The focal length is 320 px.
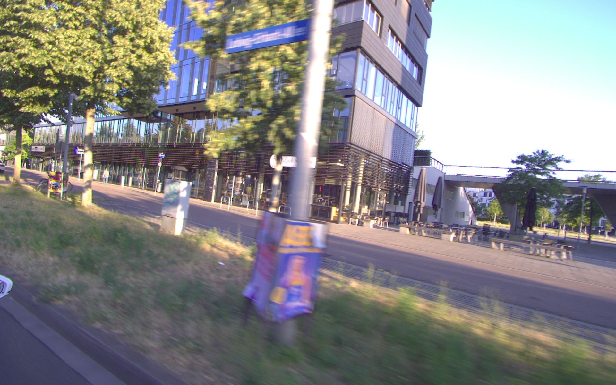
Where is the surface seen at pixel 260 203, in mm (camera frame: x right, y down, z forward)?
(-3772, 166, 24582)

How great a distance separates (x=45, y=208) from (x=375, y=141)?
1914 cm

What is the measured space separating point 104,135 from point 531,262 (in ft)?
159

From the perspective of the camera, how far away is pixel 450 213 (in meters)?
44.0

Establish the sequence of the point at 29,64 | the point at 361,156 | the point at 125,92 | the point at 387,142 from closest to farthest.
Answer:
the point at 29,64
the point at 125,92
the point at 361,156
the point at 387,142

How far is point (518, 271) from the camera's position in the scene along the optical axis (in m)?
10.8

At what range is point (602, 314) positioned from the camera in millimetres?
6668

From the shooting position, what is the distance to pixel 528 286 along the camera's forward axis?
855 cm

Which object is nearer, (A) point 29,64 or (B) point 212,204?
(A) point 29,64

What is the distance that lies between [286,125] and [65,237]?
4279 mm

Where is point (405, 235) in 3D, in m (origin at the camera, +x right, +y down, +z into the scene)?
(5.48, 1.86, 18.01)

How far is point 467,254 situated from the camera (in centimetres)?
1339

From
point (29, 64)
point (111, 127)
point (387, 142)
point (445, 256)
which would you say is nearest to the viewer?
point (29, 64)

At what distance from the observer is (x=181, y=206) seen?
28.0ft

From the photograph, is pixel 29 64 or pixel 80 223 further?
pixel 29 64

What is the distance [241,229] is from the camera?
13.2m

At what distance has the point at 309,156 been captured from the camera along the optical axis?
2.94 meters

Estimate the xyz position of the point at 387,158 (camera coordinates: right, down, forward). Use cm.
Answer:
(609, -317, 2473)

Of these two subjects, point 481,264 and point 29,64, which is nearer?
point 29,64

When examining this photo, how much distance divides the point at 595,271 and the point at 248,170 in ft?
70.0

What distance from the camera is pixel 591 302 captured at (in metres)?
7.62

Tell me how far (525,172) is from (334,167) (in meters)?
18.3

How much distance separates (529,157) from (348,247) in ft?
88.2
